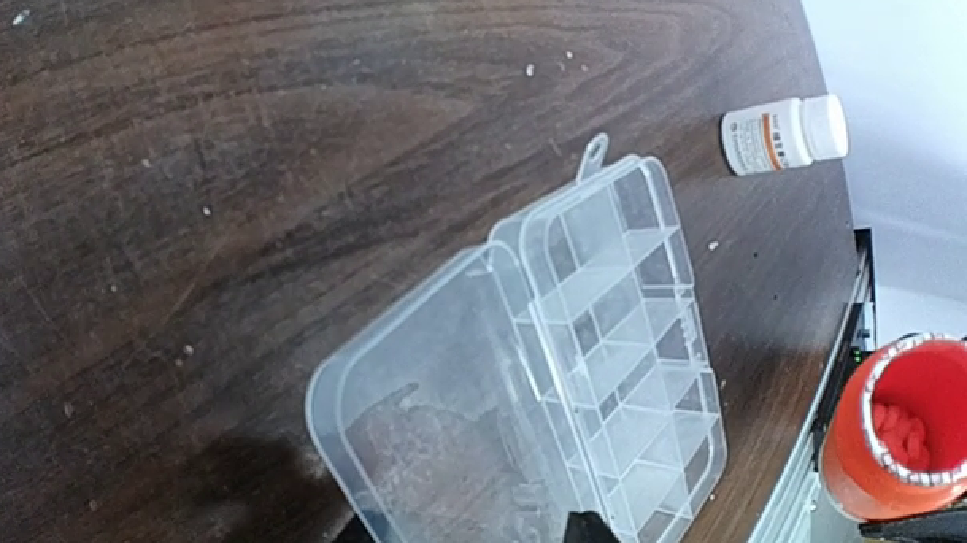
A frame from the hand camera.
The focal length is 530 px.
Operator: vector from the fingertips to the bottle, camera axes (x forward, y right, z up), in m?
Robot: [0.118, 0.141, 0.111]
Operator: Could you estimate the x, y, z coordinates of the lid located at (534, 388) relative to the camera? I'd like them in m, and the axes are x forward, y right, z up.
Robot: [0.142, 0.017, -0.035]
